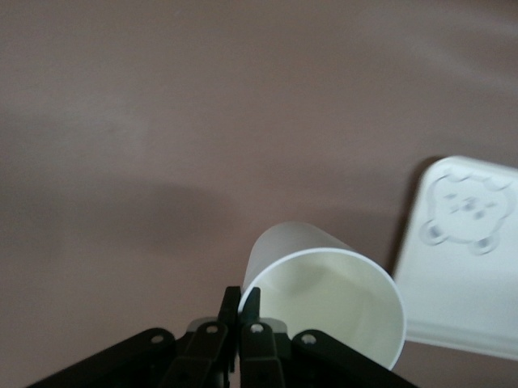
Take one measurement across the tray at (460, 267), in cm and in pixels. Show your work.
Real size ≈ 23.2 cm
Edge pixels: (454, 157), (454, 348)
Apparent size = 348 - 157 = 191 px
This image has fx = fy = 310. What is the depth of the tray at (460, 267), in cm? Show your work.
Distance from the camera = focal length · real size / apparent size = 310 · 23.2 / 191 = 37.7 cm
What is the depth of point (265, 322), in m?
0.13
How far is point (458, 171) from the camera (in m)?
0.35
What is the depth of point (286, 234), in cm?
20.0
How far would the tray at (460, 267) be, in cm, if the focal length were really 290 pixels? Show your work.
Distance from the camera = focal length · real size / apparent size = 290 · 23.2 / 191 = 35.2 cm
